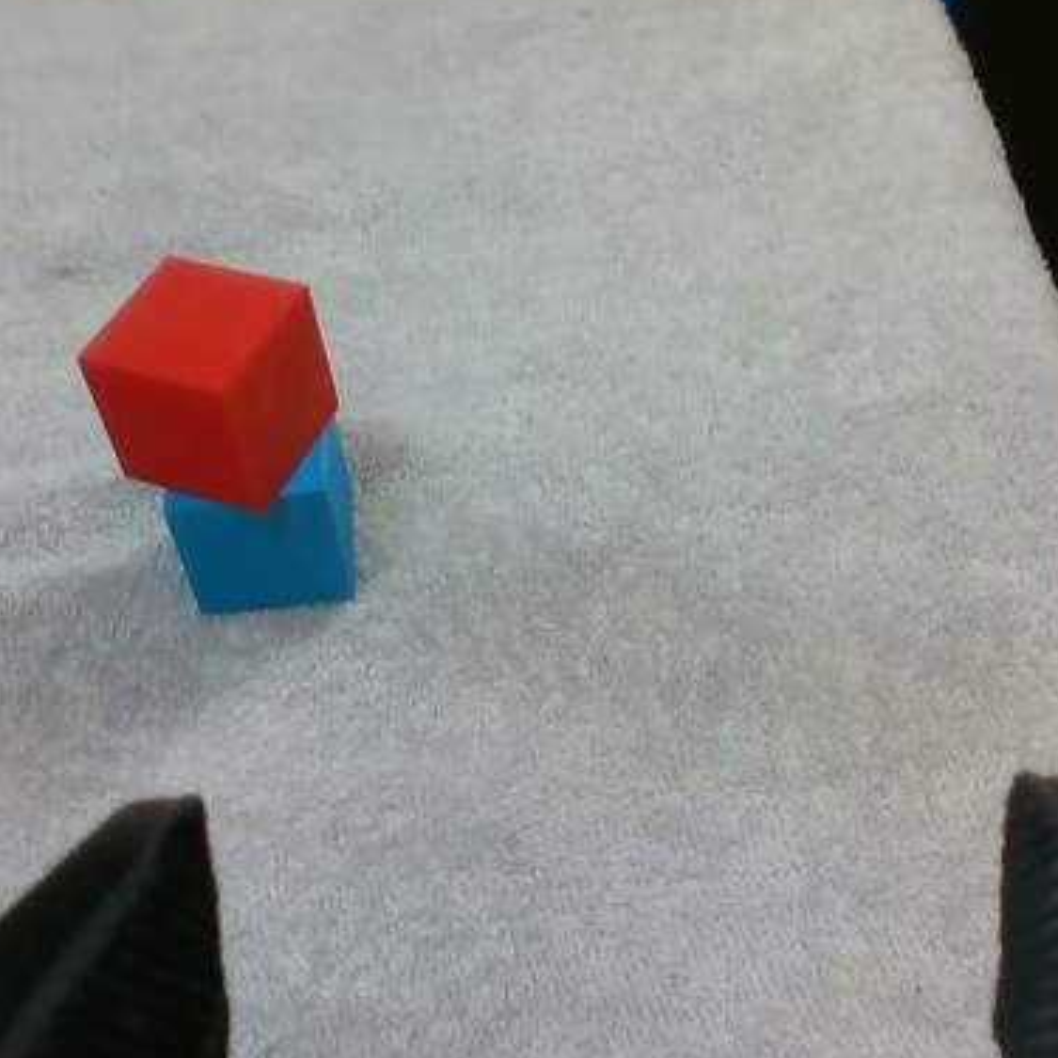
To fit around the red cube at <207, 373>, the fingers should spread 2.4 inches.
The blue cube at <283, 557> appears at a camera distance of 16.6 inches.
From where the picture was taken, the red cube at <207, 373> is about 15.0 inches away.
